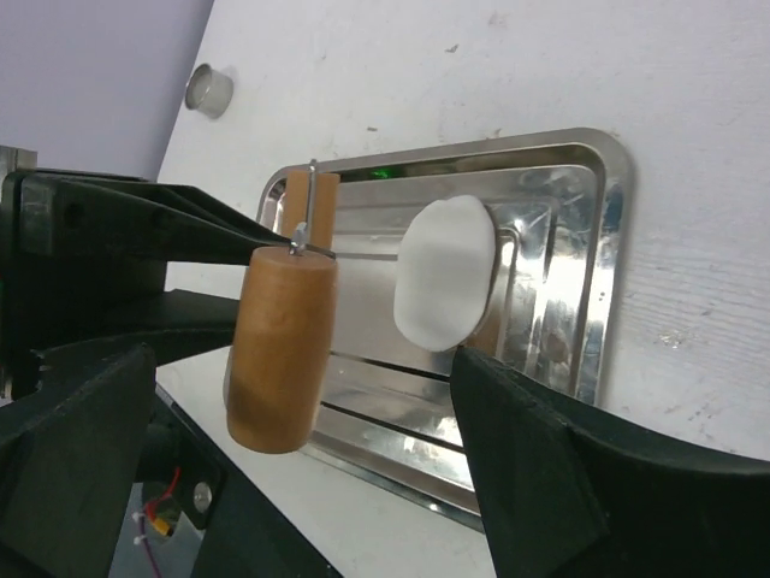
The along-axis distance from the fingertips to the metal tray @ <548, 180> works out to 19.3 cm.
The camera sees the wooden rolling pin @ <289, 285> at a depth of 14.5 cm.
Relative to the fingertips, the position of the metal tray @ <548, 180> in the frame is higher.
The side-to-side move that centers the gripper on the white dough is 10.2 cm right.
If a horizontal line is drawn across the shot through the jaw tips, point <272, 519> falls below it.
